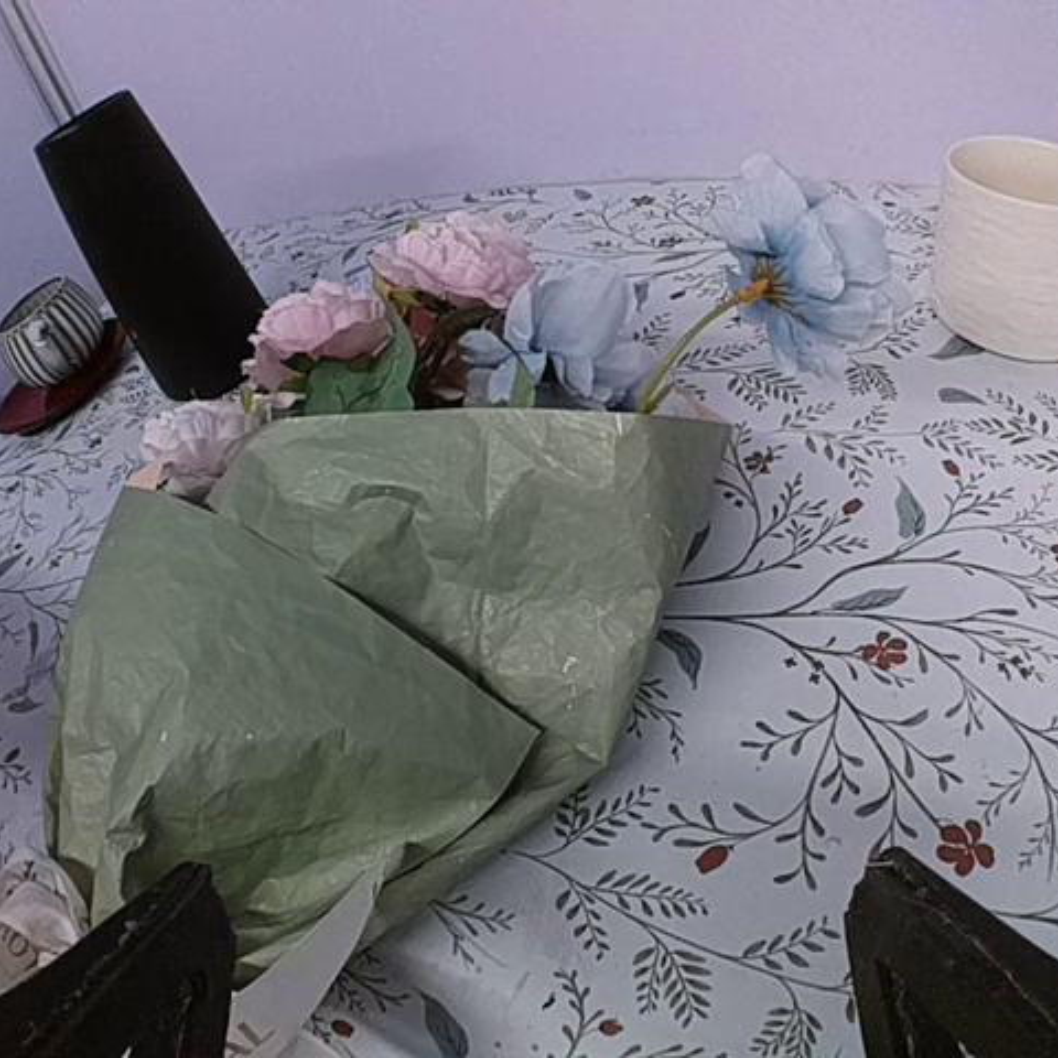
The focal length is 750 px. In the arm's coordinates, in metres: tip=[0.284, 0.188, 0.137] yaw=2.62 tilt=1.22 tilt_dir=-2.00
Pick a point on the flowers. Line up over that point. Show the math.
Flowers: pixel (450, 261)
Going straight down, the gripper lands at: (657, 1007)
Error right in the picture ~ -0.031 m
Error up in the picture ~ 0.225 m
Picture right, in the arm's axes = (cos(yaw), sin(yaw)) = (cos(2.62), sin(2.62)) = (-0.867, 0.498)
Picture up, in the arm's axes = (-sin(yaw), cos(yaw)) = (-0.498, -0.867)
Move = error right * picture right + error up * picture up = -0.031 * (-0.867, 0.498) + 0.225 * (-0.498, -0.867) = (-0.085, -0.211) m
New position = tip + move = (0.284, 0.188) + (-0.085, -0.211) = (0.199, -0.023) m
Length of the move = sqrt((-0.085)**2 + (-0.211)**2) = 0.227 m
Lined up before moving (within 0.02 m)? 0.227 >= 0.02, so no
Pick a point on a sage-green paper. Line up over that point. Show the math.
Sage-green paper: pixel (309, 664)
Going straight down, the gripper lands at: (657, 1007)
Error right in the picture ~ -0.078 m
Error up in the picture ~ 0.086 m
Picture right, in the arm's axes = (cos(yaw), sin(yaw)) = (cos(2.62), sin(2.62)) = (-0.867, 0.498)
Picture up, in the arm's axes = (-sin(yaw), cos(yaw)) = (-0.498, -0.867)
Move = error right * picture right + error up * picture up = -0.078 * (-0.867, 0.498) + 0.086 * (-0.498, -0.867) = (0.025, -0.113) m
New position = tip + move = (0.284, 0.188) + (0.025, -0.113) = (0.309, 0.075) m
Length of the move = sqrt(0.025**2 + (-0.113)**2) = 0.116 m
Lined up before moving (within 0.02 m)? 0.116 >= 0.02, so no
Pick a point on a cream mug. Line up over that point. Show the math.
Cream mug: pixel (1034, 221)
Going straight down, the gripper lands at: (657, 1007)
Error right in the picture ~ 0.216 m
Error up in the picture ~ 0.243 m
Picture right, in the arm's axes = (cos(yaw), sin(yaw)) = (cos(2.62), sin(2.62)) = (-0.867, 0.498)
Picture up, in the arm's axes = (-sin(yaw), cos(yaw)) = (-0.498, -0.867)
Move = error right * picture right + error up * picture up = 0.216 * (-0.867, 0.498) + 0.243 * (-0.498, -0.867) = (-0.308, -0.103) m
New position = tip + move = (0.284, 0.188) + (-0.308, -0.103) = (-0.024, 0.085) m
Length of the move = sqrt((-0.308)**2 + (-0.103)**2) = 0.325 m
Lined up before moving (within 0.02 m)? 0.325 >= 0.02, so no
